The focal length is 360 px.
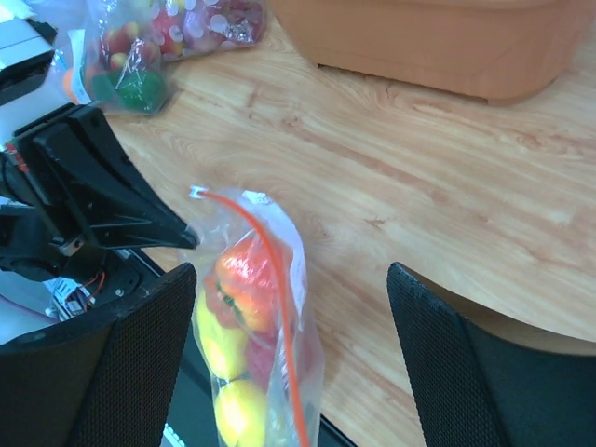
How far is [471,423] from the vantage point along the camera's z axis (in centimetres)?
8.0

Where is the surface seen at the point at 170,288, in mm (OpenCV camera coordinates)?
(-41, 22, 119)

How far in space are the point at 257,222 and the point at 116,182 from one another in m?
0.104

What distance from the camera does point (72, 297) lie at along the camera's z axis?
21.73 inches

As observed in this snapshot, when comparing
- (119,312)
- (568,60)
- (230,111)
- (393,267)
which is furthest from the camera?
(230,111)

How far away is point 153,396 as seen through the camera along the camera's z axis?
104mm

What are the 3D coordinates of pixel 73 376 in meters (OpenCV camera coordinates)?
(-0.041, 0.029, 0.067)

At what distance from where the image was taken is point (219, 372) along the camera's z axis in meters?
0.354

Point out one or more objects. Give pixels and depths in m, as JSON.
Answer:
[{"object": "bag", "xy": [251, 307], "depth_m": 0.279}]

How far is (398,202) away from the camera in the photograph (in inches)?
16.13

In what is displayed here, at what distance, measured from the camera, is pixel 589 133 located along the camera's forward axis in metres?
0.357

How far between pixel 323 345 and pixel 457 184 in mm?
227

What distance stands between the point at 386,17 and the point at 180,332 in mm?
335

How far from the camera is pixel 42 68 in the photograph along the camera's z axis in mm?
219

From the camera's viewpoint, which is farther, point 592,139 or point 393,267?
point 592,139

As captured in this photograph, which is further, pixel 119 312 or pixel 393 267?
pixel 393 267

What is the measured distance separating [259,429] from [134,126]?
53.9 cm

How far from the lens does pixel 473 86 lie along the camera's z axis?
0.377 metres
